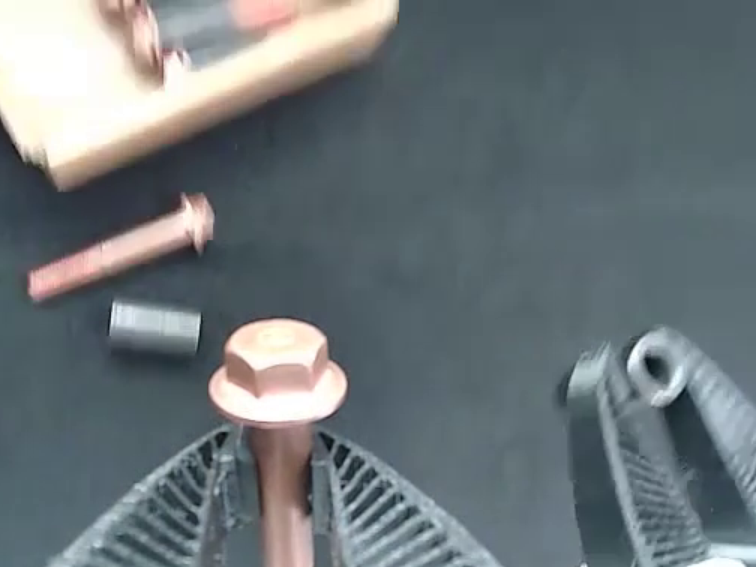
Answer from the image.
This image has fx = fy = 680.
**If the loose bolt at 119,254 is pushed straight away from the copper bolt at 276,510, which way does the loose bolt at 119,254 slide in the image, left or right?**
left

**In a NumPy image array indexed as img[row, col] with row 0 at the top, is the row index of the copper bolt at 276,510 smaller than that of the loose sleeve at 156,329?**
no

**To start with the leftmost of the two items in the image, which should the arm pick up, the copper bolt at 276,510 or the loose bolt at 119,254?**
the loose bolt

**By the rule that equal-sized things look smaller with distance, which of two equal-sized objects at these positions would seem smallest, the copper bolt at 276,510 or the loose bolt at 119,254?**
the loose bolt

